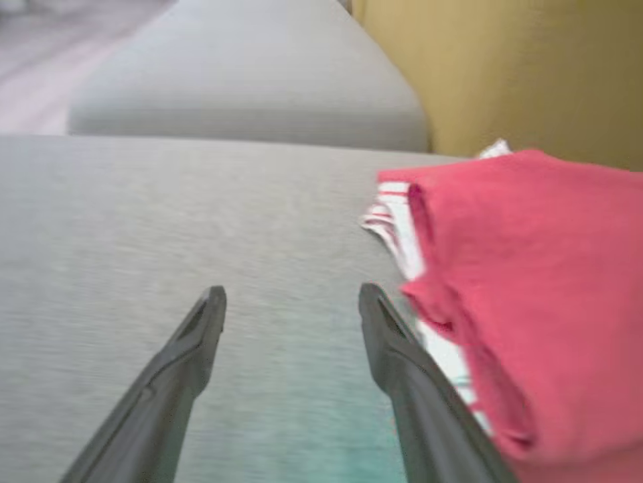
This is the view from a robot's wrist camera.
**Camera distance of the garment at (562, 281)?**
14.3 cm

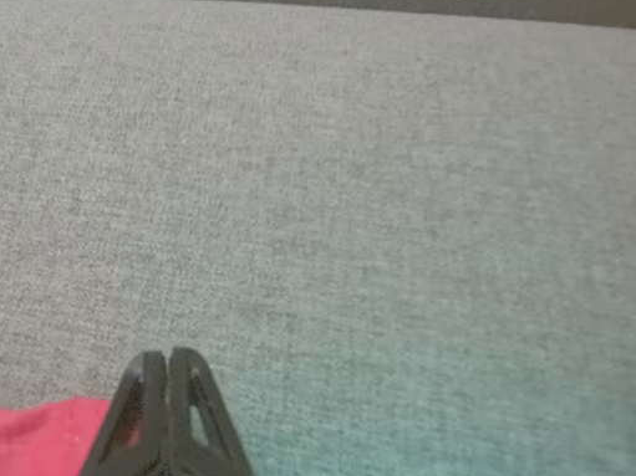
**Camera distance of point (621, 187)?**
15.2 cm

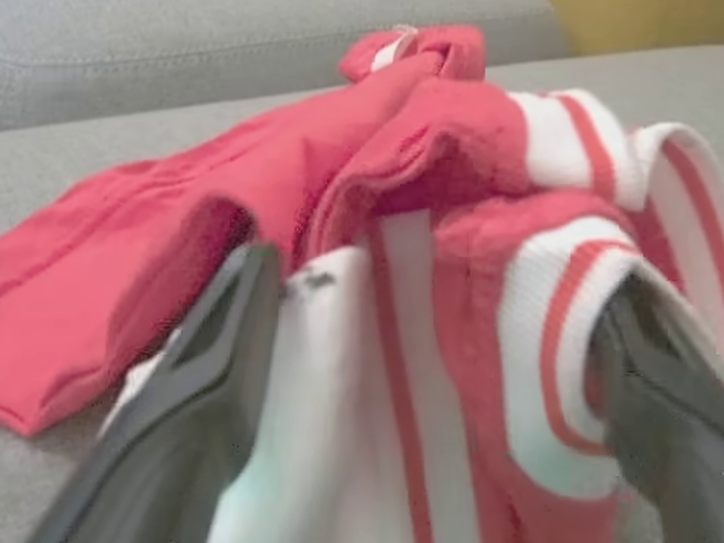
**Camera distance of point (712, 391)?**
7.7 cm

